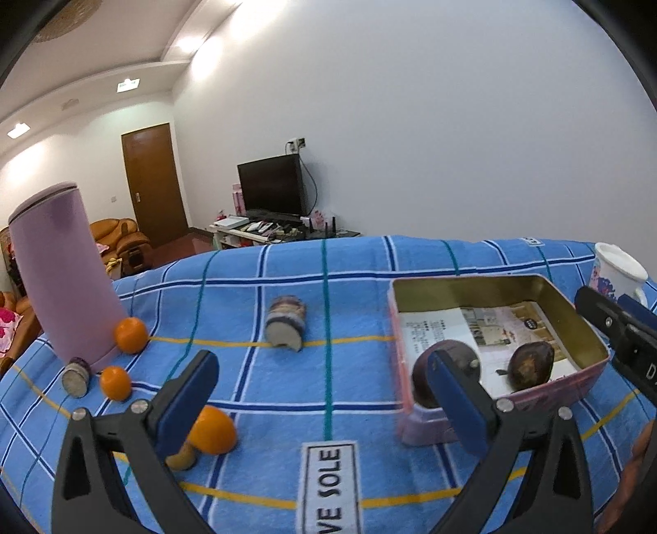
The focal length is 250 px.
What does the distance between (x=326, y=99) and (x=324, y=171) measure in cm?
50.0

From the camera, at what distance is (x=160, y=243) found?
12.011 feet

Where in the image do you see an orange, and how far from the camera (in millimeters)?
(214, 429), 132 millimeters

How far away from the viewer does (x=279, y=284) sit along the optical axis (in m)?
0.289

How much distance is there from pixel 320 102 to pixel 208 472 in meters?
1.774

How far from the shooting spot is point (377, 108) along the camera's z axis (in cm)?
111.9

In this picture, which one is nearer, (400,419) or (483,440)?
(483,440)

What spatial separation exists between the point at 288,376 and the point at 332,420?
61 millimetres

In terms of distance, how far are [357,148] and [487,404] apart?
1.517 m

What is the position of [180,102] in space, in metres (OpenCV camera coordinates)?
(-2.184, -2.783, 2.717)

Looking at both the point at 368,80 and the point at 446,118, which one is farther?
the point at 368,80

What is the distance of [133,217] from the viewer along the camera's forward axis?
10.465 feet

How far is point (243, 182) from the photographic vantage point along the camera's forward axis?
6.598 feet

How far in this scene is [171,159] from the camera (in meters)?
3.371

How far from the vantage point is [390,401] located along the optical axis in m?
0.173

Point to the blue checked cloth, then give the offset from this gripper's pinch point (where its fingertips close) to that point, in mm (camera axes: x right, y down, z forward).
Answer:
[329,287], offset (9, -28, 150)

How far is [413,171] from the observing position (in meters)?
1.163

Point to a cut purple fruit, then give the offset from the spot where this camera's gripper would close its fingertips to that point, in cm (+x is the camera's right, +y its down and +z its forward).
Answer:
(286, 323), offset (-3.1, 0.4, 9.7)

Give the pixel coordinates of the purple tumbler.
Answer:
[62, 271]

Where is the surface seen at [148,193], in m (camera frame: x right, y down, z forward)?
(-2.874, -1.463, 3.264)
